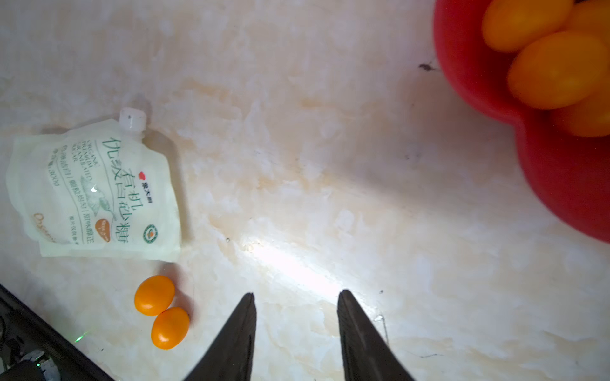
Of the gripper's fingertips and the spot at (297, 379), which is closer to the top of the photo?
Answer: The gripper's fingertips are nearer the top of the photo than the spot at (297, 379).
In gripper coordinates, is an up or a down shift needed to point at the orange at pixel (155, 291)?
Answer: Shift down.
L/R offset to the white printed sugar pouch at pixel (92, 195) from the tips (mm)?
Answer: 222 millimeters to the left, approximately.
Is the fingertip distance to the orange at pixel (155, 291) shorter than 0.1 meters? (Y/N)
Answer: N.
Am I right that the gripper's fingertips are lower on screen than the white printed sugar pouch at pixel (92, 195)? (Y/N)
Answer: Y.
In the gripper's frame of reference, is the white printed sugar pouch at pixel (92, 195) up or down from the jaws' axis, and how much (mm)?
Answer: Move the gripper 31 millimeters down.
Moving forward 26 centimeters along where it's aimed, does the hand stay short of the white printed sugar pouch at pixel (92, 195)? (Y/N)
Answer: N.
